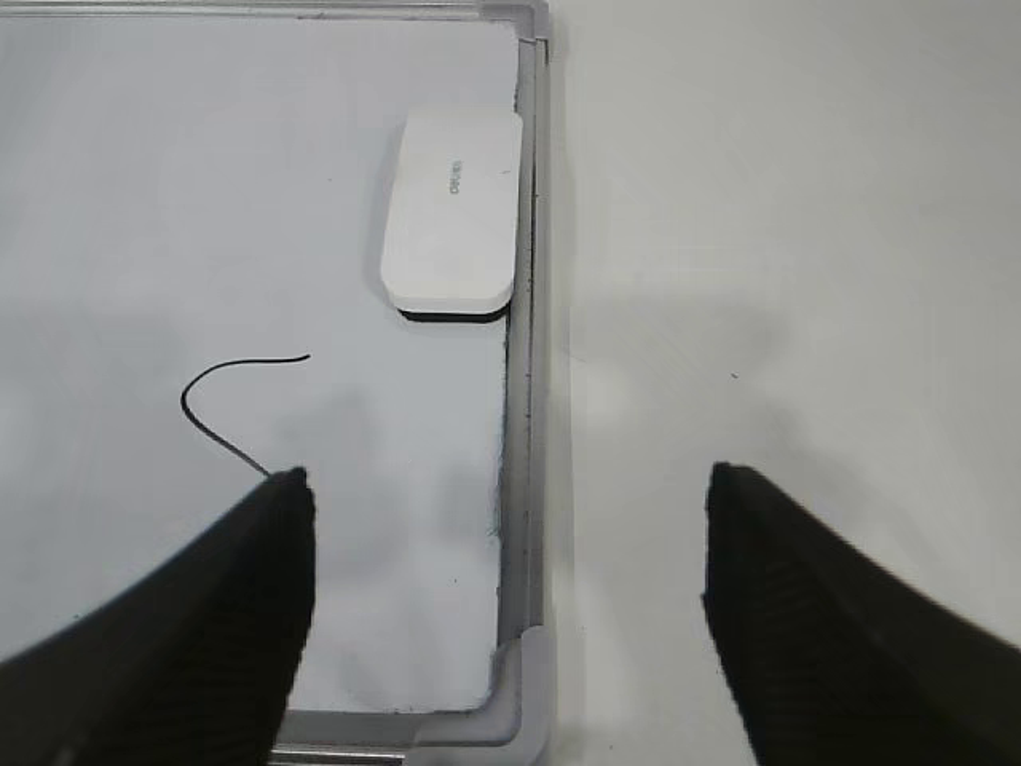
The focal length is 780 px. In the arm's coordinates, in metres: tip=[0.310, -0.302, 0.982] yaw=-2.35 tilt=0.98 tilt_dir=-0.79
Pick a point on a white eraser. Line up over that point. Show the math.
White eraser: pixel (452, 224)
Going straight down, the gripper lands at: (492, 697)
Gap right in the picture ~ -0.019 m
Gap up in the picture ~ 0.206 m
Picture right, in the arm's axes = (cos(yaw), sin(yaw)) = (cos(-2.35), sin(-2.35)) = (-0.703, -0.711)
Picture up, in the arm's axes = (-sin(yaw), cos(yaw)) = (0.711, -0.703)
Move = gap right * picture right + gap up * picture up = -0.019 * (-0.703, -0.711) + 0.206 * (0.711, -0.703) = (0.160, -0.131) m
Target = tip + move = (0.310, -0.302) + (0.160, -0.131) = (0.470, -0.433) m
Length of the move = sqrt(0.160**2 + (-0.131)**2) = 0.207 m
Lined up to begin with (within 0.02 m)? 0.207 >= 0.02, so no
